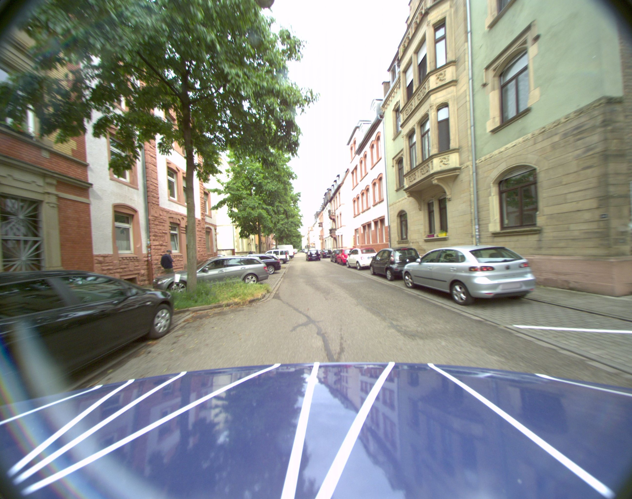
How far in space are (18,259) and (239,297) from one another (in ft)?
20.5

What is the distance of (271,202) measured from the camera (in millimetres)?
23723

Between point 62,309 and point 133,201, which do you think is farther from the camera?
point 133,201

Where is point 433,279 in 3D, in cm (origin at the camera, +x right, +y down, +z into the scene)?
(334, 80, 638)

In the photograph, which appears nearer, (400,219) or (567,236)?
(567,236)

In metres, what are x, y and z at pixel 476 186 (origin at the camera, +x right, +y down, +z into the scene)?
(6.15, -2.54, 8.56)

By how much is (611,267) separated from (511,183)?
5.27m

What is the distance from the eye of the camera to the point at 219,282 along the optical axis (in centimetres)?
902

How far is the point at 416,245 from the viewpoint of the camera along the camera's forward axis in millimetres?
13079

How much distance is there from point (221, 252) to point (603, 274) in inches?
1101

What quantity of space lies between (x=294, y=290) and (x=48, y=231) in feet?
27.0

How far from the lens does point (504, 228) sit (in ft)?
26.0

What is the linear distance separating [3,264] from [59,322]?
6.82m

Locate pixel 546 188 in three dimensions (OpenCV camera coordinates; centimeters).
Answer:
(651, -180, 630)

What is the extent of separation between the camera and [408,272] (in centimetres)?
773

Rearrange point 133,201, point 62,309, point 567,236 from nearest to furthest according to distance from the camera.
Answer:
point 62,309
point 567,236
point 133,201

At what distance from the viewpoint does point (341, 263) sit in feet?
65.6

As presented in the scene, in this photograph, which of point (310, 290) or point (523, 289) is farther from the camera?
point (310, 290)

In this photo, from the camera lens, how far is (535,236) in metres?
6.67

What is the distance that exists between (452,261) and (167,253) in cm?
1432

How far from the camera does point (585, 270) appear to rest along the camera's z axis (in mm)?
5504

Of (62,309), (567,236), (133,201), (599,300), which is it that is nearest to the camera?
(62,309)

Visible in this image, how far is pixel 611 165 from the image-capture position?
16.5 feet
